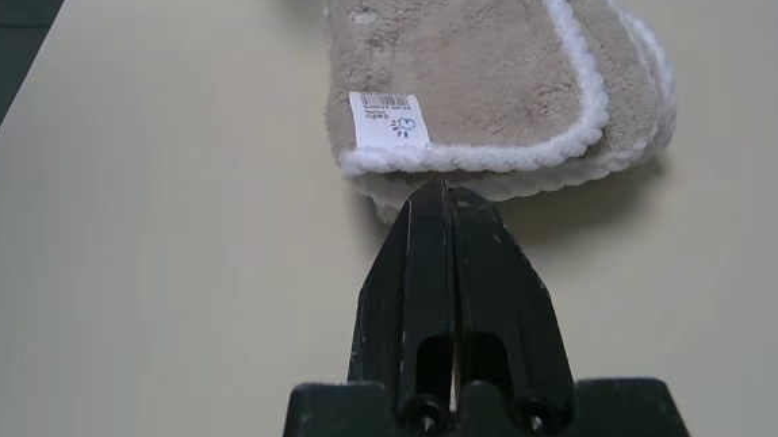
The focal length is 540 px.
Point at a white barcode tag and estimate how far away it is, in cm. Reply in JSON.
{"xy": [387, 118], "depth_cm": 18.1}
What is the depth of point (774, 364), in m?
0.185
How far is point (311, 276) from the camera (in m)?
0.192
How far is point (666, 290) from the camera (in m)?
0.201
